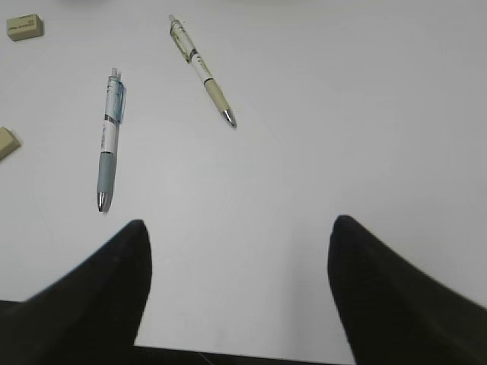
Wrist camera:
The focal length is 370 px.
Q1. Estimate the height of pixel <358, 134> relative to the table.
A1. Its height is 0.000 m.

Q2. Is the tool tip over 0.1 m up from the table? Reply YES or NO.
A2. YES

